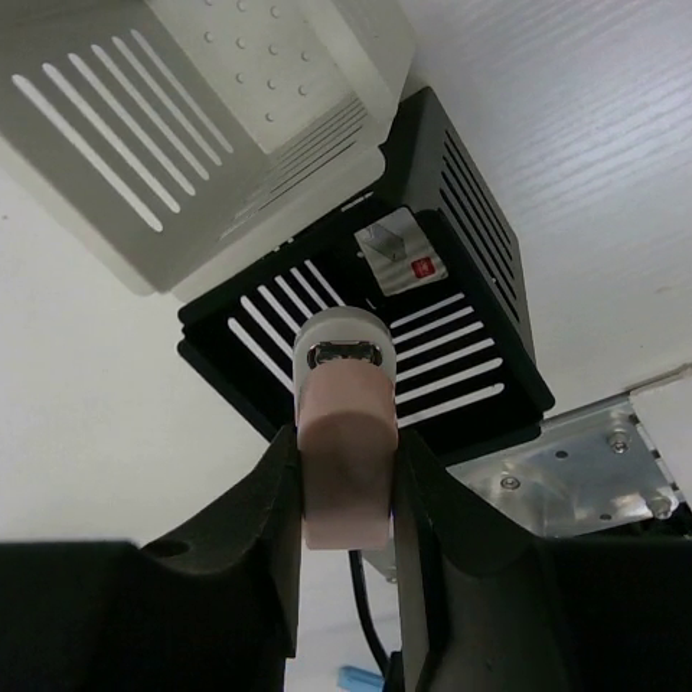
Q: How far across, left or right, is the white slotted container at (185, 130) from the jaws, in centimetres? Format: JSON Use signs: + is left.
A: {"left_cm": 5.6}
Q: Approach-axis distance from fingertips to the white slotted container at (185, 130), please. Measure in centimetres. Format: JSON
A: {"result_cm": 10.3}
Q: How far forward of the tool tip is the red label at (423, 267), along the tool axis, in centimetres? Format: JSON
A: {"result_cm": 9.8}
